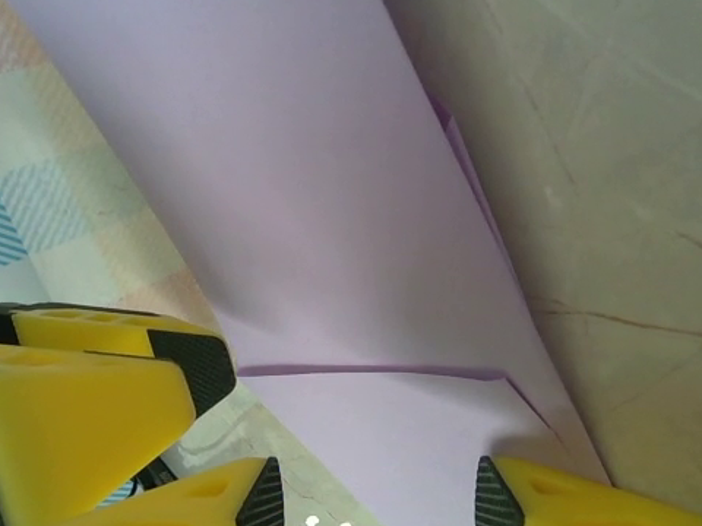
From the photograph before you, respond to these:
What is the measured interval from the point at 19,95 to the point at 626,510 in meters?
0.29

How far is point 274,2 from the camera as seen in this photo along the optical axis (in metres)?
0.09

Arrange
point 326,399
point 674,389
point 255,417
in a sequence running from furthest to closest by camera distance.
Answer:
point 255,417, point 326,399, point 674,389

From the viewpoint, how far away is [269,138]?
0.347 feet

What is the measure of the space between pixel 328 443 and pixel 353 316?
0.177ft

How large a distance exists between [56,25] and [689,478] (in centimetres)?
18.1

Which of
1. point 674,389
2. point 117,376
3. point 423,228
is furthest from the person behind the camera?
point 117,376

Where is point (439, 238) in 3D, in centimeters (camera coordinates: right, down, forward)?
(1.3, -0.3, 8.2)

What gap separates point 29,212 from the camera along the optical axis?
0.41m

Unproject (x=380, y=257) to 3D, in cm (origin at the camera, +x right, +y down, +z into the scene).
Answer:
(0.5, -0.1, 9.5)

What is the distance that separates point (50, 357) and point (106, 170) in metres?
0.10

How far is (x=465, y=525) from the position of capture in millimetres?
111

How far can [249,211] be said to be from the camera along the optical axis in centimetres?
12.5

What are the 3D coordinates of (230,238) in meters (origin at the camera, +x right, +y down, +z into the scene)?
(-0.029, -0.006, 0.141)

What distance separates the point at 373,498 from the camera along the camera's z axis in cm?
14.4

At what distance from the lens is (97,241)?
0.27m

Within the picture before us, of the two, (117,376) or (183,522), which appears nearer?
(183,522)

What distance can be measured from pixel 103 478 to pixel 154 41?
3.56 inches

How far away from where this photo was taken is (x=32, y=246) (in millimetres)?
491

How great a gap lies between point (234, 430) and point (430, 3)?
194 mm

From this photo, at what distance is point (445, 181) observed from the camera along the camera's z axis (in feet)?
0.25

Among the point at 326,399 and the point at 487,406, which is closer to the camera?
the point at 487,406

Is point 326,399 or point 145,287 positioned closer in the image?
point 326,399
